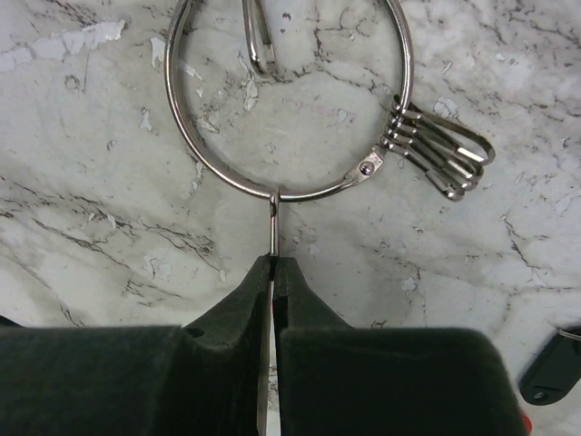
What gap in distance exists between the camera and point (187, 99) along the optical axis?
13.0 cm

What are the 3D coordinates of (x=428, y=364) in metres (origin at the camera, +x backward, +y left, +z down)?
(-0.032, -0.012, 0.013)

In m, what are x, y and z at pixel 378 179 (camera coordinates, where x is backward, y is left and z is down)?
(-0.135, -0.032, -0.015)

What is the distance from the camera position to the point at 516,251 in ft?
0.46

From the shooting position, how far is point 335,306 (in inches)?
6.45

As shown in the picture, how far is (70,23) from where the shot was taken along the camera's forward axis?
12.3 cm

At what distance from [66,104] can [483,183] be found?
0.528ft

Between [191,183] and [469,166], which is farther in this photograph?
[191,183]

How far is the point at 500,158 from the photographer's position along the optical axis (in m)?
0.13

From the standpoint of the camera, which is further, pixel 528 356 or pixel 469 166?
pixel 528 356

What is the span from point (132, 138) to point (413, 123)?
0.347 feet

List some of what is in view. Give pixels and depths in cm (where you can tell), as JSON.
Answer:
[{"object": "thin silver key", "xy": [273, 228], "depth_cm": 14.7}, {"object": "keyring", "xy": [228, 177]}]

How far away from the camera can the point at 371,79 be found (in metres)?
0.12

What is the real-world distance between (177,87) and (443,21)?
0.09m

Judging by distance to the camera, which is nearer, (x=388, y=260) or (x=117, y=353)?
(x=117, y=353)

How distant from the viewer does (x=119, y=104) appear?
0.13m

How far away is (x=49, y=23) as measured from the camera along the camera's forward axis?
0.408ft

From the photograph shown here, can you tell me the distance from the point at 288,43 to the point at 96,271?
137 millimetres
